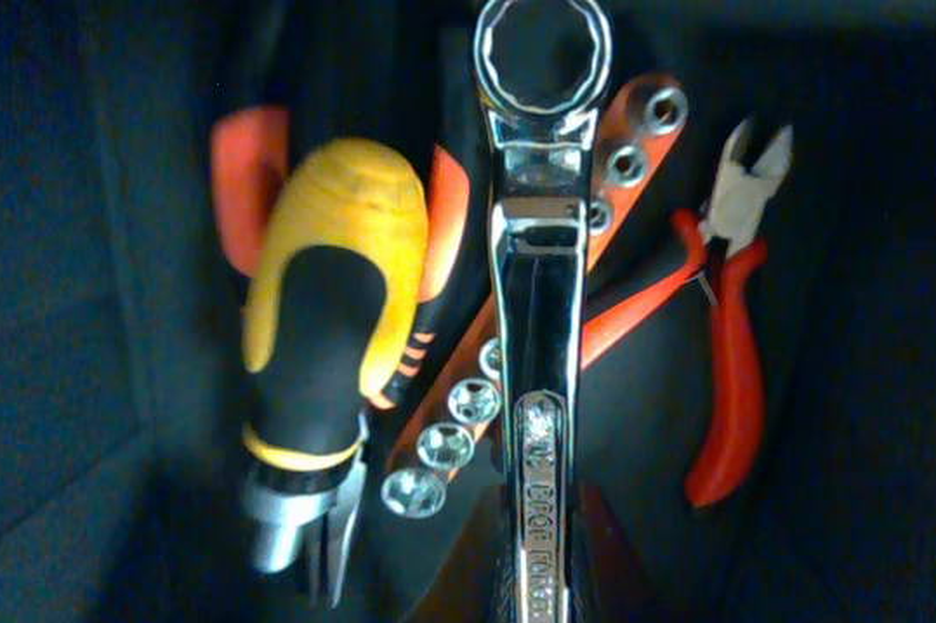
Measure the width of the yellow-and-black plastic tool handle seen at (330,306) from the image. Use millimeters. Roughly is fine. Around 29mm.
